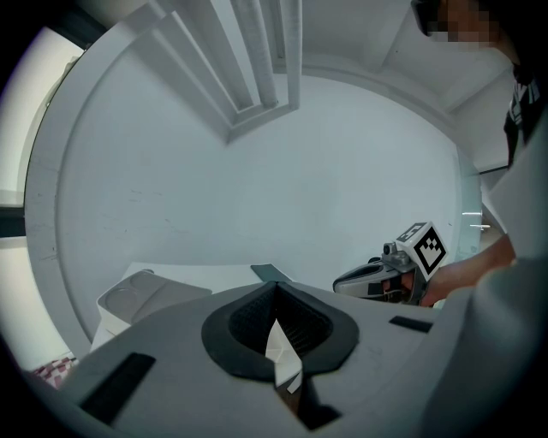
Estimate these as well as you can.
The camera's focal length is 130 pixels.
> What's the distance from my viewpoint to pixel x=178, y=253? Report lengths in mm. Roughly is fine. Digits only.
702
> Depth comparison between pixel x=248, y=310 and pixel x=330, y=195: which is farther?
pixel x=330, y=195
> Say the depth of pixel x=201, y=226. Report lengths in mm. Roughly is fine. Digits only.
902
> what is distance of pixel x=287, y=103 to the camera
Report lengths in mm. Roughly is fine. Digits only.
888
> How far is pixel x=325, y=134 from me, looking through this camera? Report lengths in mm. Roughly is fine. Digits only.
850
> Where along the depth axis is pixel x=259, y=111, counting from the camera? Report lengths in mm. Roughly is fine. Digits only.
924
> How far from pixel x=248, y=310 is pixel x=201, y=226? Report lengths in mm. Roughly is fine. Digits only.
999
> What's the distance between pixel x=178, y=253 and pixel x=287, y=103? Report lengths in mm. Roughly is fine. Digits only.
1423
